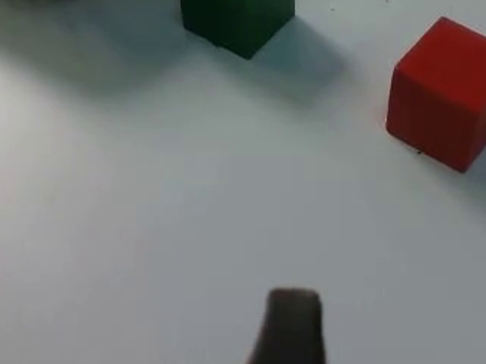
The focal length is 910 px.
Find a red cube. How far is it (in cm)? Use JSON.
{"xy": [455, 83], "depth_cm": 46.2}
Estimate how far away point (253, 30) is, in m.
0.532
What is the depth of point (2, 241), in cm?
46.5
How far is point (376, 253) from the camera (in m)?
0.457
